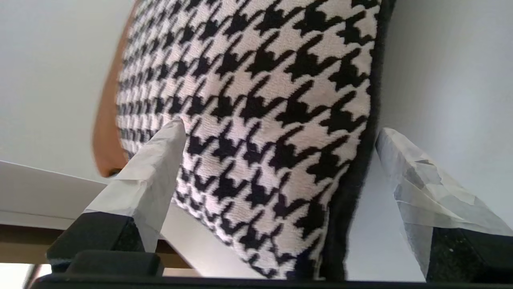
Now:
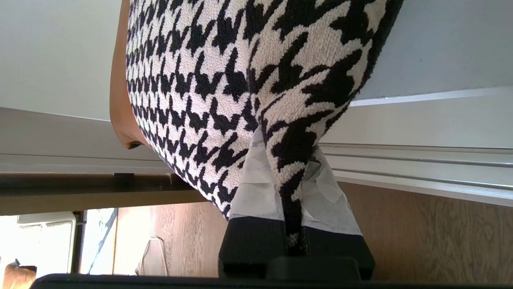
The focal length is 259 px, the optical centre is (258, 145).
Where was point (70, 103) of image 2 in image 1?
[53, 153]
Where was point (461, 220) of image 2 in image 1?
out of view
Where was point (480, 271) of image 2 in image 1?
out of view
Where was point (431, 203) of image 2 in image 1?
out of view
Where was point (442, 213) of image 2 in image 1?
out of view
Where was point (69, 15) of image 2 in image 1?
[81, 61]
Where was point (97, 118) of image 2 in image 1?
[80, 172]
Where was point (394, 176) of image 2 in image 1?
out of view
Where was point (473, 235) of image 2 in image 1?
out of view
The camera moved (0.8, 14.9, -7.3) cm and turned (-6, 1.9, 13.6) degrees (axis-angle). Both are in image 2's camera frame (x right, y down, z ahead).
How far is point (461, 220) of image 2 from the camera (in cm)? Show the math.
In image 1: out of view, so can't triangulate
Depth by eye ≈ 59.7 cm
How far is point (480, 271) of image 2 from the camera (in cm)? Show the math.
In image 1: out of view, so can't triangulate
Depth by eye ≈ 56.0 cm
